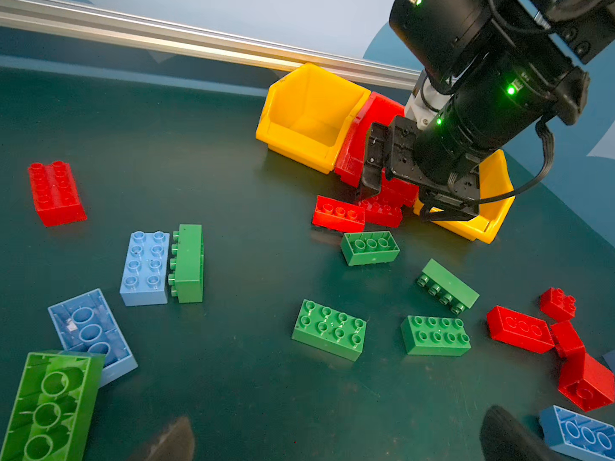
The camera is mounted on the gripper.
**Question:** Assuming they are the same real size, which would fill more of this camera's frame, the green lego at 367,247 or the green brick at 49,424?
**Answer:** The green brick

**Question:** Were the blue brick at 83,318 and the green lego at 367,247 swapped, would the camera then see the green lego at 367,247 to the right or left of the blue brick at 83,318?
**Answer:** Left

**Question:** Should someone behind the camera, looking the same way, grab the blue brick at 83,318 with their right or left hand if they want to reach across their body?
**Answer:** Right

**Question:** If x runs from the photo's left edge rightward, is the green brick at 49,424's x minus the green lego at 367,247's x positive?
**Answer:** No

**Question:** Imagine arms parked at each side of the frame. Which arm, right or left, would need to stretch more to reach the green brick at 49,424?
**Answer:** Right

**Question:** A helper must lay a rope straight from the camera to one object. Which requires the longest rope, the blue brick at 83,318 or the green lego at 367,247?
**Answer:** The green lego

